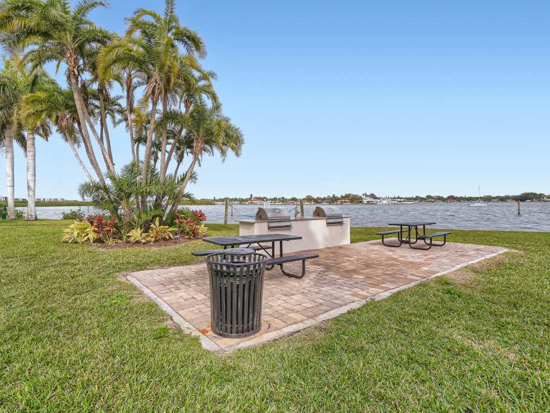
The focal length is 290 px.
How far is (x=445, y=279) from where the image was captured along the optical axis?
5.21 meters

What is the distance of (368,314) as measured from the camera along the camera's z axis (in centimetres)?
353

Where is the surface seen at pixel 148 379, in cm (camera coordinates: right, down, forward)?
(-99, 134, 218)

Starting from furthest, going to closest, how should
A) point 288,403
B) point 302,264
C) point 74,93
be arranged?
point 74,93 > point 302,264 > point 288,403

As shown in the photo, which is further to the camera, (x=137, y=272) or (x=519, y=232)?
(x=519, y=232)

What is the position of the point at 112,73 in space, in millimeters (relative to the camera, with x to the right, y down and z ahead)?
(-5755, -4681, 9919)

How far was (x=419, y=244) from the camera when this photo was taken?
31.4ft

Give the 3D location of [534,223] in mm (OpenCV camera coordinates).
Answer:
(25962, 1697, 30108)

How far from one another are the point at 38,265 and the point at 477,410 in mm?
7726

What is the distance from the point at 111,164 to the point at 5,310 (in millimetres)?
8700

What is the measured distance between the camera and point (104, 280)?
5.08 meters

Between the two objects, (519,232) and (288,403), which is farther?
(519,232)

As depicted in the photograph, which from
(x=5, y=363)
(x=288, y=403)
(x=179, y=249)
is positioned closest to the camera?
(x=288, y=403)

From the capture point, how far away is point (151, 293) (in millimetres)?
4437

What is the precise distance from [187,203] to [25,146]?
2492 cm

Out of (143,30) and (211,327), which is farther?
(143,30)

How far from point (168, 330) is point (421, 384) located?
2.41 meters

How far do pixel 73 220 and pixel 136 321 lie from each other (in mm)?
20366

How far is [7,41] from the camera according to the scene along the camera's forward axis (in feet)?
37.3

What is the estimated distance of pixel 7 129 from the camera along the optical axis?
830 inches

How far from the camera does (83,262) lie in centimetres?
646

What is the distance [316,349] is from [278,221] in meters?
5.22

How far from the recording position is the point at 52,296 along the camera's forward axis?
4.13 meters
